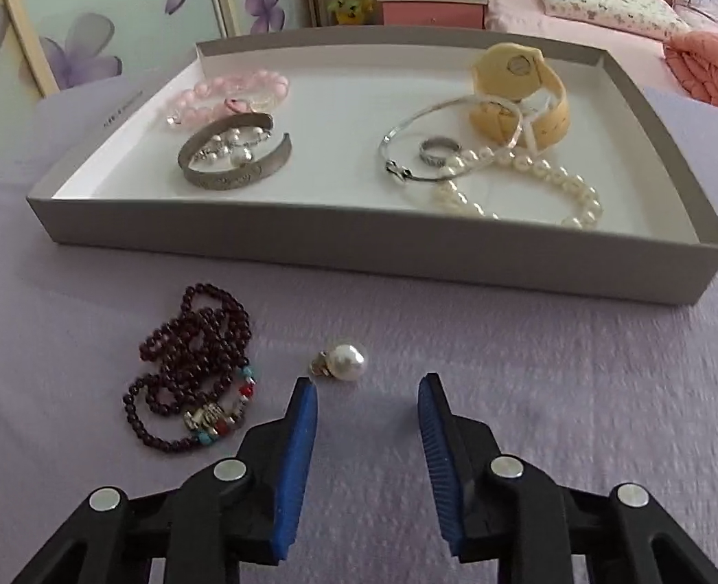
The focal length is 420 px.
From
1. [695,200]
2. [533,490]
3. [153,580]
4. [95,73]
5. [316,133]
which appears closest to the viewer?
[533,490]

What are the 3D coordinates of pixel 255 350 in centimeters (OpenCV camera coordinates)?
(-3.7, 2.1, 14.7)

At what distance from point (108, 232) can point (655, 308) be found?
24.4 centimetres

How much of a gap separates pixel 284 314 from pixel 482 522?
11.0 cm

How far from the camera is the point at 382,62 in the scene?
279 mm

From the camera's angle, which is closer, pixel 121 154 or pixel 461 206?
pixel 461 206

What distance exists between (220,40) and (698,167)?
0.37 m

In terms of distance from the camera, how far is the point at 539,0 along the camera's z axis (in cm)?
136.7

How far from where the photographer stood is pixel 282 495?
6.8cm

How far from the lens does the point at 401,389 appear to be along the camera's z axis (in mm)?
133

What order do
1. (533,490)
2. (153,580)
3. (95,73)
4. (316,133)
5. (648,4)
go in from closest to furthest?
(533,490)
(153,580)
(316,133)
(95,73)
(648,4)

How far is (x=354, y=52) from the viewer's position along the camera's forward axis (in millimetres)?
280

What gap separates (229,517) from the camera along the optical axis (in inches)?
2.43

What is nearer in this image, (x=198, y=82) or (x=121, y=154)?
(x=121, y=154)

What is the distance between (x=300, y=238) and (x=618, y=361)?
0.12m

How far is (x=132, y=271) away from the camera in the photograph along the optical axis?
0.584ft

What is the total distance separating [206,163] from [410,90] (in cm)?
13.7

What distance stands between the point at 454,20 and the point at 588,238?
181.2cm

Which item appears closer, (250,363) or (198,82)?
(250,363)

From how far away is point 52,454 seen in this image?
4.86 inches

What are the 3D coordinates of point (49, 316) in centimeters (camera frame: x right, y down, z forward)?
(-15.1, 1.3, 16.7)

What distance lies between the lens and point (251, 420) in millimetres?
130

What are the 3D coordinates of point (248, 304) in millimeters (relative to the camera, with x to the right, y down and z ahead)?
(-43, 5, 160)
